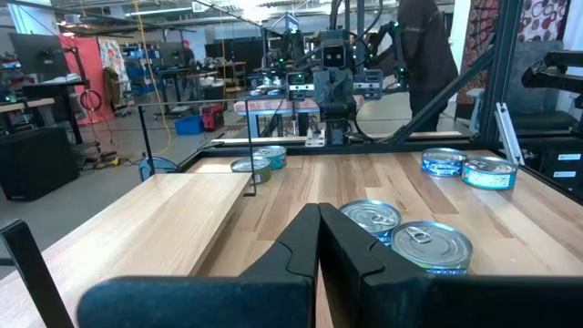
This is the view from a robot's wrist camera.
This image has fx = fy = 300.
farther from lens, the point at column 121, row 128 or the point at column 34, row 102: The point at column 121, row 128
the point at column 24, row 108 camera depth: 9.8 ft
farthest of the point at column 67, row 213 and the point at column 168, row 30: The point at column 168, row 30
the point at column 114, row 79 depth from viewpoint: 14.2 ft
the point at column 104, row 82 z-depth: 14.1 ft
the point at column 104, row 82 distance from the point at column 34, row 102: 4.4 ft
